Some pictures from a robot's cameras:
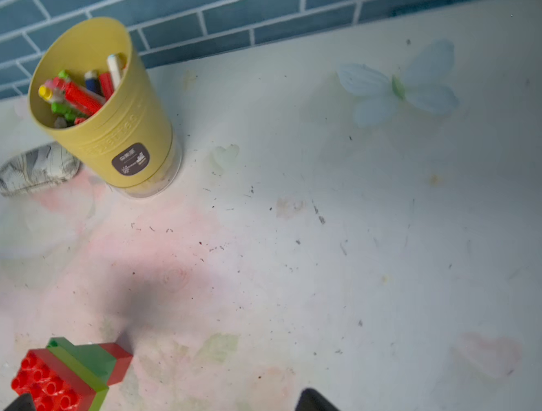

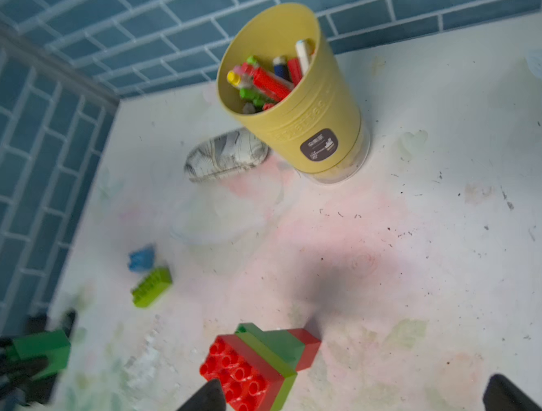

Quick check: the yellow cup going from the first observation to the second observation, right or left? right
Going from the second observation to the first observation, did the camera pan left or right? right
